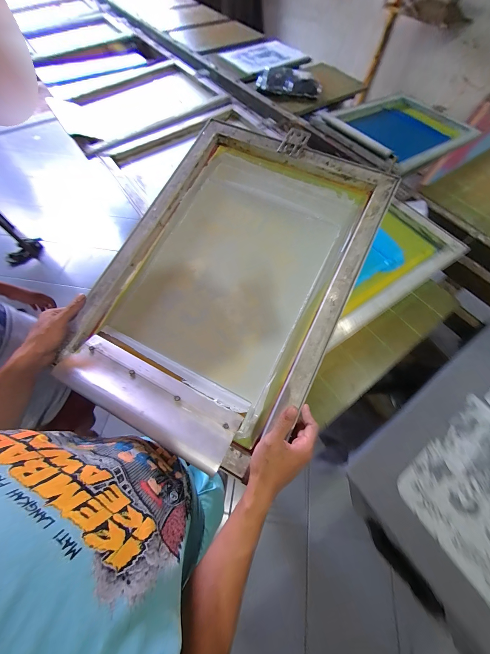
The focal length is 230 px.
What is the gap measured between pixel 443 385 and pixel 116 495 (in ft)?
2.313

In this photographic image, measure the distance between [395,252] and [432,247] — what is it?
0.102m

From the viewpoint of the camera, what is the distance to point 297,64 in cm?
143.6

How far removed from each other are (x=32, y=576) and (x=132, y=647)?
90mm

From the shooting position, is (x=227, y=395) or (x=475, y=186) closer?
(x=227, y=395)

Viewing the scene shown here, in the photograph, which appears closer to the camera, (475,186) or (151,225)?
(151,225)

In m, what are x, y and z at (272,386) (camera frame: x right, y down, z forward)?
(0.050, 0.110, 0.420)

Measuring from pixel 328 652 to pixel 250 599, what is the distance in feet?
1.302

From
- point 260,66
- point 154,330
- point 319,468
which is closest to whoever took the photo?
point 154,330

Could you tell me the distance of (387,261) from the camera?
694 mm

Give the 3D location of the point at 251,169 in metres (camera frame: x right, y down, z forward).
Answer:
(0.015, -0.379, 0.549)

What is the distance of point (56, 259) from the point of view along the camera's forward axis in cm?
193.2

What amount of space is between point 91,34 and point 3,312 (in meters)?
2.216

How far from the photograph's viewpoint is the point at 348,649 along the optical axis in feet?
3.289

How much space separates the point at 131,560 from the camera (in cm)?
20.4

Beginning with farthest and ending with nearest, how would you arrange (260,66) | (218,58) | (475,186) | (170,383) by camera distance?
1. (260,66)
2. (218,58)
3. (475,186)
4. (170,383)

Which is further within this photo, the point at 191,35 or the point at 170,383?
the point at 191,35

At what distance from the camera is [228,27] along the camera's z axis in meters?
1.663

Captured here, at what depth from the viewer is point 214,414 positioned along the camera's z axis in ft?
1.274

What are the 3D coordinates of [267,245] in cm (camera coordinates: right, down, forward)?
(5.0, -18.0, 50.1)

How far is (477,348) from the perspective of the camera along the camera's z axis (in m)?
0.615

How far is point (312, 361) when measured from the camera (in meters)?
0.403

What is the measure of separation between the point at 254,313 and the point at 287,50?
7.416 feet
